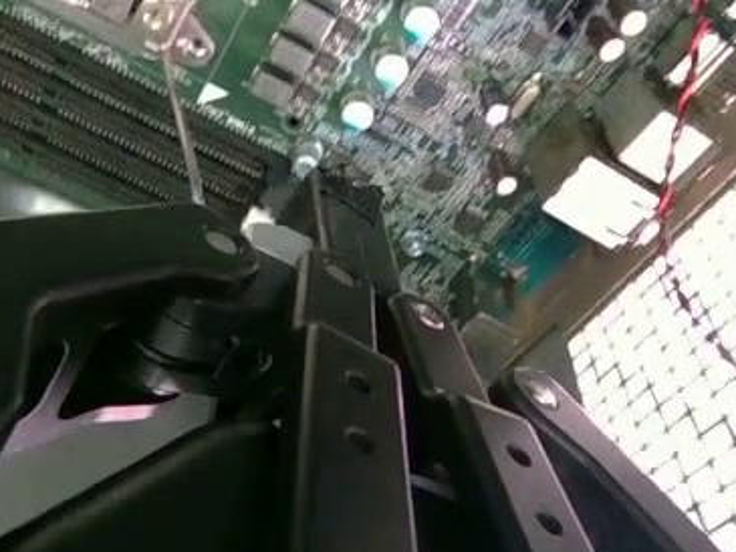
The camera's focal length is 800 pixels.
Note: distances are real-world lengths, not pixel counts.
If I drew a straight line from point (299, 434) to point (339, 31), how long would it be?
0.142m.

dist point (194, 385) to point (27, 258)?
0.032m.

If I'm looking through this camera, how far away is point (152, 371)?
0.107m.

Is point (303, 244) out past 0.2m from the camera? Answer yes or no.
No.

Is point (194, 385) further away from the camera than point (27, 258)? Answer yes or no.
Yes.

Estimate the real-world distance between point (152, 371) and point (424, 15).
0.120m.

